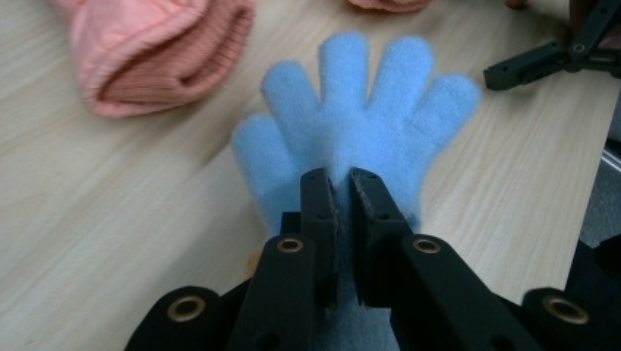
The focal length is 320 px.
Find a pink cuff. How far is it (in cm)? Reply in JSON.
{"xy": [155, 47], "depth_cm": 13.6}
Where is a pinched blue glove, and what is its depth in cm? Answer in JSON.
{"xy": [382, 133], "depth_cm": 12.4}
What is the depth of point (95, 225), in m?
0.14
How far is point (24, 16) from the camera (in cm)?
17.4
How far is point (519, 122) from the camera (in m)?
0.21
